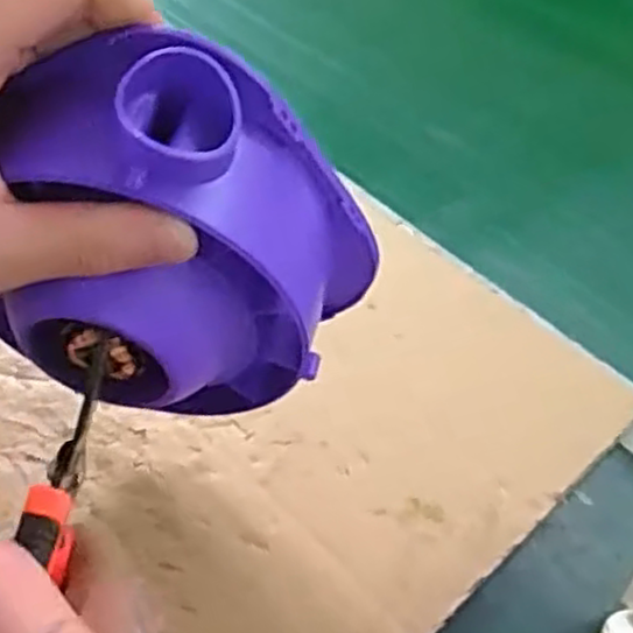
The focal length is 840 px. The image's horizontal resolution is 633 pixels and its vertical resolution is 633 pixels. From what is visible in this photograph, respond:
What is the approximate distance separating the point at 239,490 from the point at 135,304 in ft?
0.467

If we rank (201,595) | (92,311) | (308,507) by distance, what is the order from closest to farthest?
(92,311) < (201,595) < (308,507)

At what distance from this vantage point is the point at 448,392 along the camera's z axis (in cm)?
42.0

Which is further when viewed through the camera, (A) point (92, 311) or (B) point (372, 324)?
(B) point (372, 324)

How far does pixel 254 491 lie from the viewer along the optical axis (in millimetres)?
364

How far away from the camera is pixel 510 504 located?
0.380 m

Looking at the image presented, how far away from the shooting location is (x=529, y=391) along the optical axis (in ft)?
1.406

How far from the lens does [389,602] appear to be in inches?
13.42

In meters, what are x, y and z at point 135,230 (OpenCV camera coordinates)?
(-0.050, -0.023, 0.226)

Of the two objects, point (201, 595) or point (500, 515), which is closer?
point (201, 595)

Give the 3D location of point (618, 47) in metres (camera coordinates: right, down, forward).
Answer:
(0.230, -0.209, 0.704)

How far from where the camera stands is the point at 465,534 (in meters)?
0.366

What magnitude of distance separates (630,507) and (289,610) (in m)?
0.170

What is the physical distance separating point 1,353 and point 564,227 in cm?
36.2

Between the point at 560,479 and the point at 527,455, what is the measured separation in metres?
0.017

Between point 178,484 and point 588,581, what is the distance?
180 millimetres

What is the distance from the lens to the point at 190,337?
257 millimetres

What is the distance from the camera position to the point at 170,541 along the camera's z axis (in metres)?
0.343

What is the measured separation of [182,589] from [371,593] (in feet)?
0.250

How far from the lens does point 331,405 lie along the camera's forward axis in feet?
1.319

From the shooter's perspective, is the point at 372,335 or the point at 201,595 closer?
the point at 201,595

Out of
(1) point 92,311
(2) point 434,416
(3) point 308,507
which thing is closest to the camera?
(1) point 92,311

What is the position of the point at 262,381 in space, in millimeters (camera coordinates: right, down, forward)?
(-20, 24, 297)
